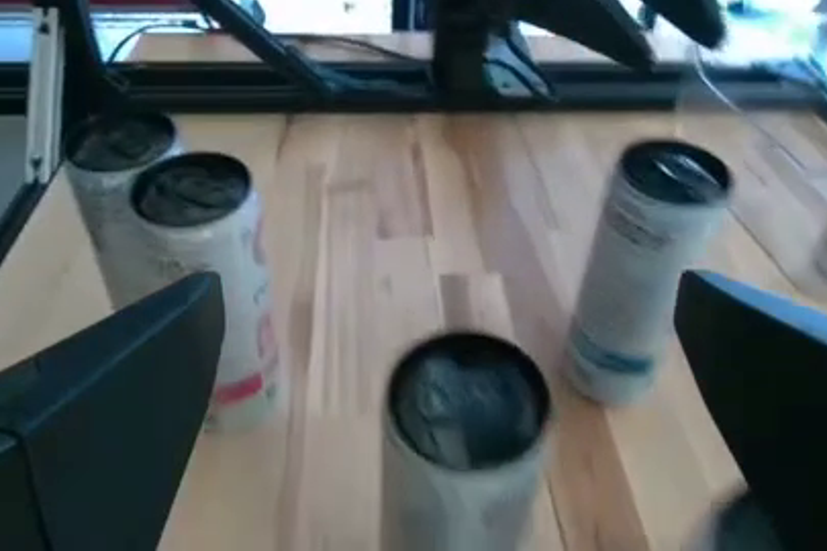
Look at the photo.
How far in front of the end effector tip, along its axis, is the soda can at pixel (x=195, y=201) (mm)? approximately 186 millimetres
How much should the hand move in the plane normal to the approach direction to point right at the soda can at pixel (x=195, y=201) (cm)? 10 centimetres to the left, 6 centimetres down
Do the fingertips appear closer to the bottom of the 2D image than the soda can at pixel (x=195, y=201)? yes
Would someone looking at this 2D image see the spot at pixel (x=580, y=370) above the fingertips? no
